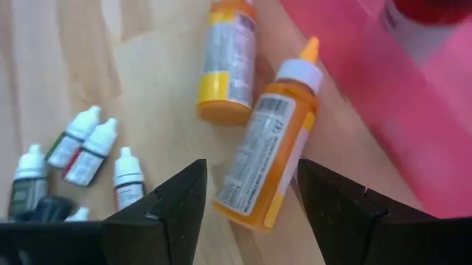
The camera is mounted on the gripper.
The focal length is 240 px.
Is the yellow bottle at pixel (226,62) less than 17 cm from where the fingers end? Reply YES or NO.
YES
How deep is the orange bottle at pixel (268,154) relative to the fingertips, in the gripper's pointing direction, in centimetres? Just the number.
1.1
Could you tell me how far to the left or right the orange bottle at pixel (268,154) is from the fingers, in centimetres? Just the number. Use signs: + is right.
0.6
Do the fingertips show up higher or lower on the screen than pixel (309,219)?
higher
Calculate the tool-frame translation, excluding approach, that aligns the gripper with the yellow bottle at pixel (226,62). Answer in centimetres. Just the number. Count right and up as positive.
(-1.5, 4.4)
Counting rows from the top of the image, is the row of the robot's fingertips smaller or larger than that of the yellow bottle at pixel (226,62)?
larger
